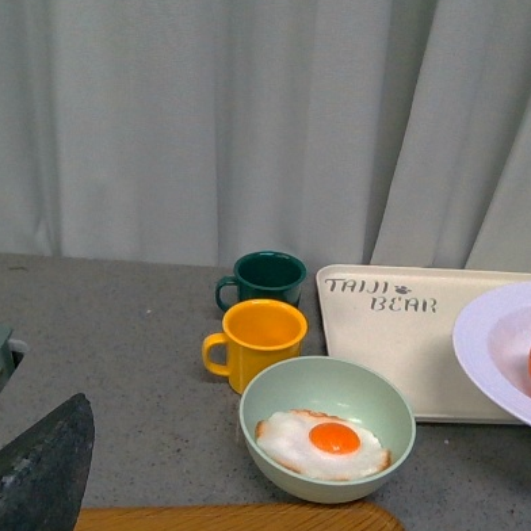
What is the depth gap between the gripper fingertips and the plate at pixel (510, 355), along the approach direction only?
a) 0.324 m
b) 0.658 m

a)

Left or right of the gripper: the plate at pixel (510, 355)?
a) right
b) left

a)

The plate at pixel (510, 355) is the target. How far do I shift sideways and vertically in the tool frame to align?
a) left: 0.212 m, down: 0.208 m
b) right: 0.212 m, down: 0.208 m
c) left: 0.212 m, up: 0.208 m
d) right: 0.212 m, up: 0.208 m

b)

